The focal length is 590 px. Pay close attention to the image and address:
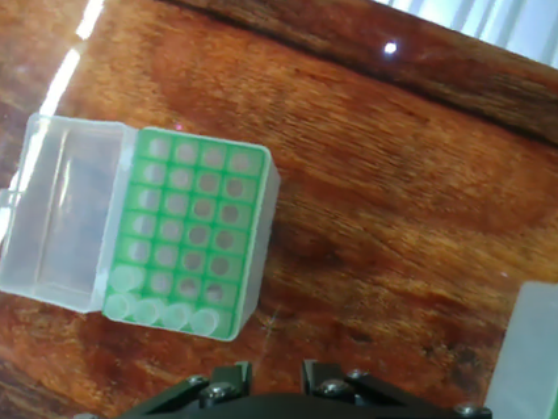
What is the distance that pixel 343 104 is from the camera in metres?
0.499

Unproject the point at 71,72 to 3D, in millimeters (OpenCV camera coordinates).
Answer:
(-176, -116, 509)

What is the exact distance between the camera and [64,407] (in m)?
0.499

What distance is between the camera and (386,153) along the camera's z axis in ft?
1.621

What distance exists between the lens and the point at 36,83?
20.04 inches

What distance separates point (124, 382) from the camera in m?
0.500

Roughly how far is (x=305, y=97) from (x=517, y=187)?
192mm

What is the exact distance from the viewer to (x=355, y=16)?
1.653 feet

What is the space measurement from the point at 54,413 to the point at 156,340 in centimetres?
10.4

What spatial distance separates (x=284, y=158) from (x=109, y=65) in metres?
0.169

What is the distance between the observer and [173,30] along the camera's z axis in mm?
506

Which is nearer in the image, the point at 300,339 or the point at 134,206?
the point at 134,206

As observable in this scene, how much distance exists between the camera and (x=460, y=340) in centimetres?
48.4

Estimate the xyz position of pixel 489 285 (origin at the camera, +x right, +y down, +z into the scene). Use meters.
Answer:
(0.172, 0.062, 0.485)

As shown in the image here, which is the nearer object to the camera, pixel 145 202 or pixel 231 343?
pixel 145 202

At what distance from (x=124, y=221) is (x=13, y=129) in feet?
0.673

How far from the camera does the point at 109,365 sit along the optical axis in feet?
1.643

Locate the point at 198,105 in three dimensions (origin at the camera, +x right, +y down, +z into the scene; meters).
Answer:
(-0.068, -0.088, 0.505)

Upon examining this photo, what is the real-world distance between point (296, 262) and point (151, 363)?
0.148 m

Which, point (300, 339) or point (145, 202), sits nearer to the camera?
point (145, 202)

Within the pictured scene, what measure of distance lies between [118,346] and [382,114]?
0.294m
